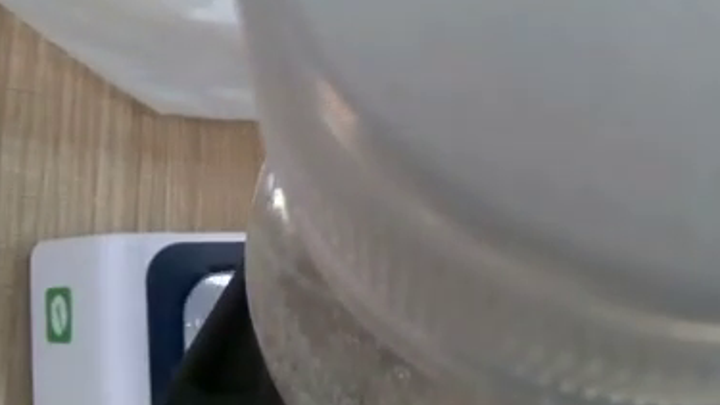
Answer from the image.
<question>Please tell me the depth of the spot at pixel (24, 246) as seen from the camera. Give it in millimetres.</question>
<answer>223 millimetres</answer>
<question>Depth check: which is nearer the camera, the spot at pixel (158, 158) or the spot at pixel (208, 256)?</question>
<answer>The spot at pixel (208, 256)</answer>
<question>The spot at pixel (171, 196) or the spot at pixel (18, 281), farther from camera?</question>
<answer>The spot at pixel (171, 196)</answer>
